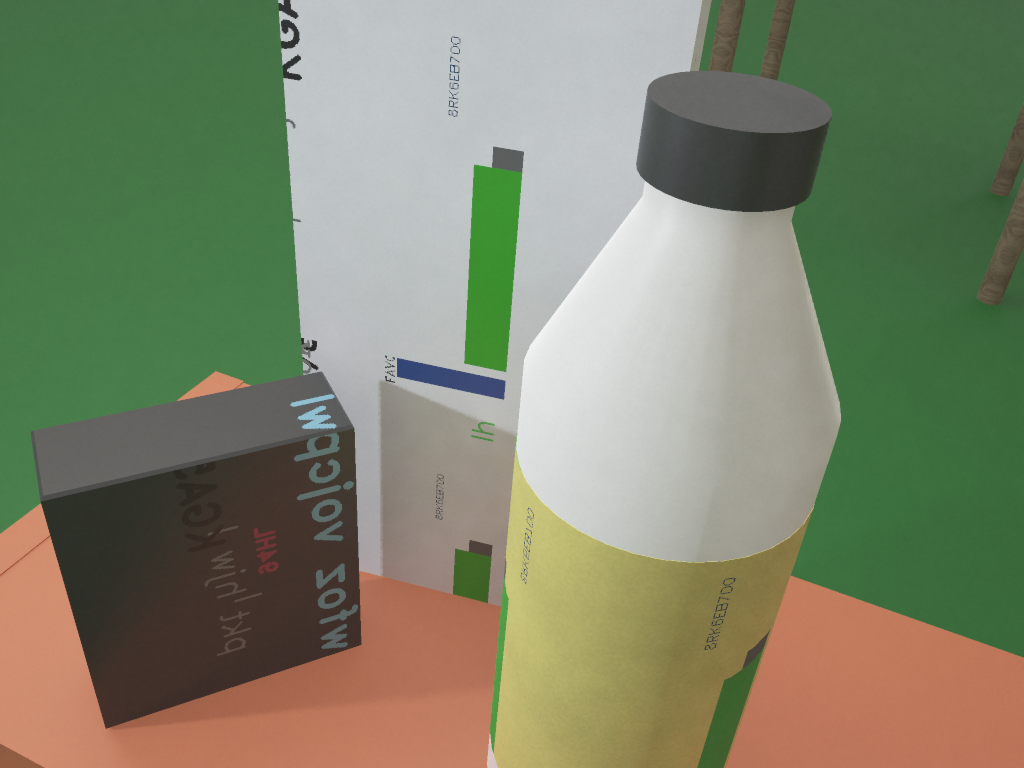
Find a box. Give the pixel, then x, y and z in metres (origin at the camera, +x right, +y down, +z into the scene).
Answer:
[205, 539], at (-0.077, 0.039, 0.240)

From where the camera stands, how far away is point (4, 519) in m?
0.754

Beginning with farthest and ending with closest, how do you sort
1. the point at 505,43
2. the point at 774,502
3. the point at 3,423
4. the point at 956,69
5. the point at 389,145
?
the point at 956,69 → the point at 3,423 → the point at 389,145 → the point at 505,43 → the point at 774,502

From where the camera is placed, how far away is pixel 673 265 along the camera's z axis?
0.160m

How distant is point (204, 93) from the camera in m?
1.571

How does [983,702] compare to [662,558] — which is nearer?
[662,558]

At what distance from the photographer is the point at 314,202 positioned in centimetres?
24.2

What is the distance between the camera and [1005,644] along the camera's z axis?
2.363 feet

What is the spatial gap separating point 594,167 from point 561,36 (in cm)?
3.0

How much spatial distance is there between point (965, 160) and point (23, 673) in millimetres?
1623

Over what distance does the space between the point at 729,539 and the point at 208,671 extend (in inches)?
6.47

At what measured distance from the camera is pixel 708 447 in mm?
163

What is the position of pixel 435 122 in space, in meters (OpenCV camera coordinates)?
(-0.018, -0.061, 0.222)

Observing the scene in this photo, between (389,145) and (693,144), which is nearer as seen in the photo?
(693,144)

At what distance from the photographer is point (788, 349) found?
165 millimetres

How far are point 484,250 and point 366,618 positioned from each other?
130 mm

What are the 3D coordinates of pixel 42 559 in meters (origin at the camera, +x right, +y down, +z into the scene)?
(-0.152, 0.057, 0.311)

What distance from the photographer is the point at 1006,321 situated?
3.706 feet
